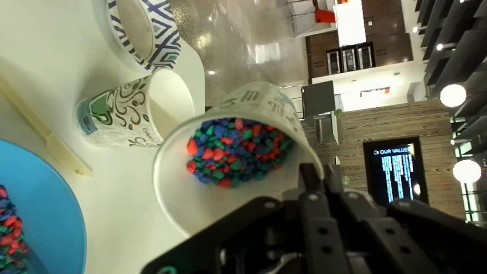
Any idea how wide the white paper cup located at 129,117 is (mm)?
67

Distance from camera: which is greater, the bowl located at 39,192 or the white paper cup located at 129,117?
white paper cup

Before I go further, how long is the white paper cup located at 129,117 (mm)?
126

